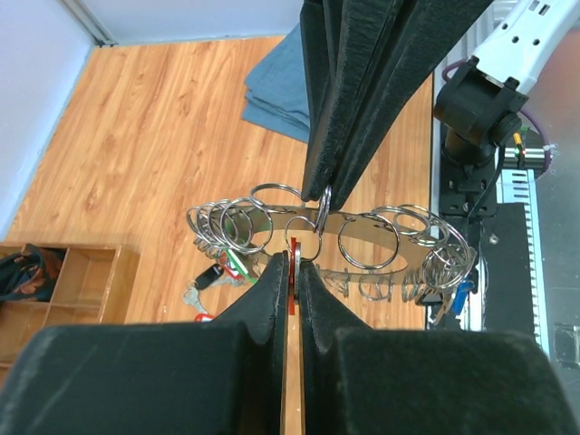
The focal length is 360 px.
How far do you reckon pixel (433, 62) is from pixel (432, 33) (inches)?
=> 0.3 inches
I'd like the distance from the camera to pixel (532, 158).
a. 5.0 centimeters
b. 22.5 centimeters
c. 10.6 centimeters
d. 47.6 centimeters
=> d
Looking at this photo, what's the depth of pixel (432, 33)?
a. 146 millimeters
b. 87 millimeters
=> b
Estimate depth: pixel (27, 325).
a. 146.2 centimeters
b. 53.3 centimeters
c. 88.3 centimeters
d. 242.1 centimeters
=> b
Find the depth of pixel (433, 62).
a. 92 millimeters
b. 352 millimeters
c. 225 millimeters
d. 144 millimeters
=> a
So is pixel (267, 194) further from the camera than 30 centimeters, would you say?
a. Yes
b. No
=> a
